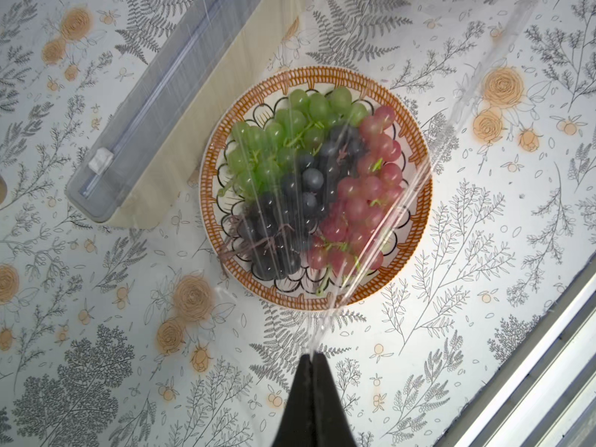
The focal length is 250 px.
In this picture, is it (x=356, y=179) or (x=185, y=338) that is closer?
(x=356, y=179)

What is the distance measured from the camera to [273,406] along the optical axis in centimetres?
23.9

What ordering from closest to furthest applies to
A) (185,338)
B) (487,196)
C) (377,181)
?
(377,181) < (487,196) < (185,338)

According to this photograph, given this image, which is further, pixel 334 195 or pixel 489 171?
pixel 489 171

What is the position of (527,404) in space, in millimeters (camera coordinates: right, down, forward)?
(199, 147, 209)

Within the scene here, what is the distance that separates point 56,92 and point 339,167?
348 millimetres

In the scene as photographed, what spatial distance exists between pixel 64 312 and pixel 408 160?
37.8 centimetres

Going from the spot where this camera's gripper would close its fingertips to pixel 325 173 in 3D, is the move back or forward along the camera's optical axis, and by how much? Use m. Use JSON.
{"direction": "forward", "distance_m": 0.115}

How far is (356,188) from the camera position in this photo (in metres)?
0.21

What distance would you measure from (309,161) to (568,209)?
0.24 m

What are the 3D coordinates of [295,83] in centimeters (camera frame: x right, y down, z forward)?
(-0.2, -12.3, 23.6)

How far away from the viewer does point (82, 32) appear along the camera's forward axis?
312 millimetres

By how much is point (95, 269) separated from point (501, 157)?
1.402ft

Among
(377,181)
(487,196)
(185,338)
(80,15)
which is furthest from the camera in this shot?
(80,15)

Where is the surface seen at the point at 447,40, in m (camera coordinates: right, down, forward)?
(0.154, -0.177, 0.250)

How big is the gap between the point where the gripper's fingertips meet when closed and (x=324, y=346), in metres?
0.16

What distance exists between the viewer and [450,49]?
24.9 cm

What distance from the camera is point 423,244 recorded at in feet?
0.77

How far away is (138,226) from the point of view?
25.6 centimetres

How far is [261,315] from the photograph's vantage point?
9.83 inches

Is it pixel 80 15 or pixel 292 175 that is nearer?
pixel 292 175

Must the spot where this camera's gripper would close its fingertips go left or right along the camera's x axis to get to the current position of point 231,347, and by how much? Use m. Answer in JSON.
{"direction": "left", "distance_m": 0.069}

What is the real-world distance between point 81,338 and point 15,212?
0.515 feet

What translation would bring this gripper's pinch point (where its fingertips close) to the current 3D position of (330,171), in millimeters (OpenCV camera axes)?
(23, -91, 116)

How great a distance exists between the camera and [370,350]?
232 mm

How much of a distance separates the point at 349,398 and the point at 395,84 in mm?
290

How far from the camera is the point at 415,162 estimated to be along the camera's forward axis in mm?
213
